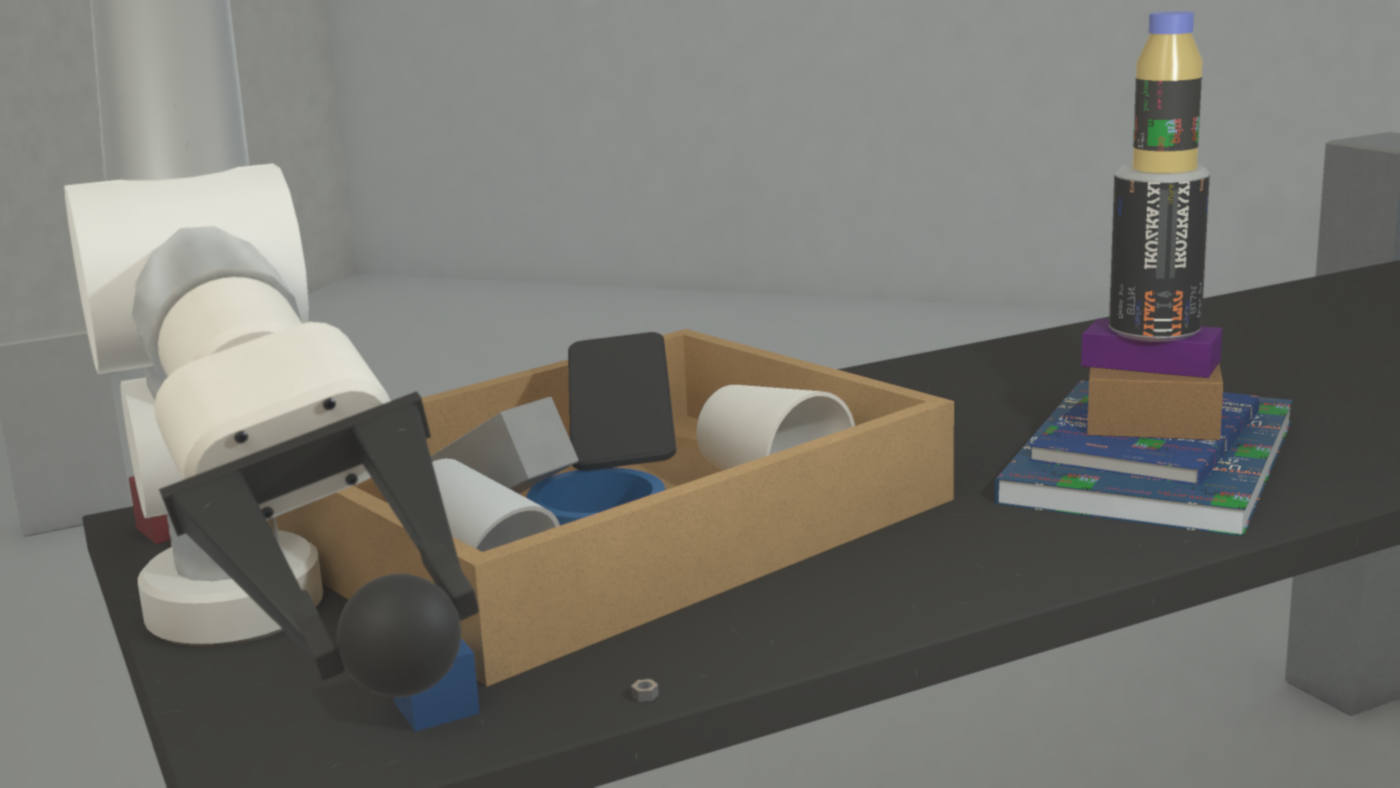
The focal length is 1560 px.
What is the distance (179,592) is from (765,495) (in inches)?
14.48

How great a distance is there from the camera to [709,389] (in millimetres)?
1302

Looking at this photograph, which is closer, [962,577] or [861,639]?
[861,639]

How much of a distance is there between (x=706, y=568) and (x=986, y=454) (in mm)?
327

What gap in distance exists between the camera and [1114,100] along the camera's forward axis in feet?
13.738

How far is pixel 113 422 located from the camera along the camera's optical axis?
3.109 meters

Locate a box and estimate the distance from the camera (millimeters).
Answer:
(1151, 354), 1144 millimeters

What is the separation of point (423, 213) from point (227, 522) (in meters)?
4.634

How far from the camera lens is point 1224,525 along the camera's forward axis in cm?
105.0

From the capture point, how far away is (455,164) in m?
4.983

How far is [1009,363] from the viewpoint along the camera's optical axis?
144.9cm

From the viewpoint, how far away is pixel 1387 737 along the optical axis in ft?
7.050

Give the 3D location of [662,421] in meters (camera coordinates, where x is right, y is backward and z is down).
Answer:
(-0.026, -1.099, 0.019)

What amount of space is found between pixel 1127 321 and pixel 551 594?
0.489m

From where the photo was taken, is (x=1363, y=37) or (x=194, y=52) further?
(x=1363, y=37)

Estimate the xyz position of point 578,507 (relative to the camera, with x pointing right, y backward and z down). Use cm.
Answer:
(-8.4, -107.7, 7.8)

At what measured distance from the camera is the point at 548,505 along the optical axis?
3.469ft

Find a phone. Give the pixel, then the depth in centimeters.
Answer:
(620, 401), 112.3 centimeters

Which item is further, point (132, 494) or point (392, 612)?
point (132, 494)
